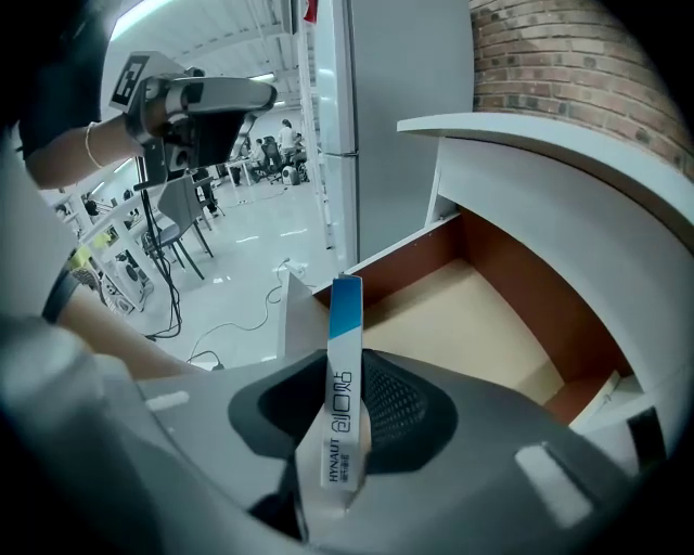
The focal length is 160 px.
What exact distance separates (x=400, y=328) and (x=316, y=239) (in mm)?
1380

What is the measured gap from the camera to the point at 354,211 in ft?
1.95

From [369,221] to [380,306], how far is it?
424 mm

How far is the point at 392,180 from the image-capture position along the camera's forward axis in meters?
0.54

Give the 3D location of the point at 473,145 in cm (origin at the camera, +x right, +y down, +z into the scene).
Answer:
(13.1, -13.2, 12.1)

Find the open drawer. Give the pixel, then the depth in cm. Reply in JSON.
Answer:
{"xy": [465, 313], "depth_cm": 21.6}

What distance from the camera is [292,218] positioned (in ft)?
6.36

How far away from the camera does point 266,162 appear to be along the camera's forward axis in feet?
12.06

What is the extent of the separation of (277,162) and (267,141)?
0.61 meters

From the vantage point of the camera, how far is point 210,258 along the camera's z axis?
1400 millimetres

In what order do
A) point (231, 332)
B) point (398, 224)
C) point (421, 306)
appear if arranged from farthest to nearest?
point (231, 332), point (398, 224), point (421, 306)

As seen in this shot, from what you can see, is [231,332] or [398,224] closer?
[398,224]

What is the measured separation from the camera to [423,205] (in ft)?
2.12

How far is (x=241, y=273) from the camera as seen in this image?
1195 millimetres

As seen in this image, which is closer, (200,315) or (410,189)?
(410,189)

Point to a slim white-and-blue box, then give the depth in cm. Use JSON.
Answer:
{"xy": [342, 401], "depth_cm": 9.1}

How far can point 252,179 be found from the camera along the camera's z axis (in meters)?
3.84

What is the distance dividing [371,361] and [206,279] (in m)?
1.64

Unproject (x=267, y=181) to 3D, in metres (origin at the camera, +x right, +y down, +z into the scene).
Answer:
(-2.287, -2.572, 4.058)
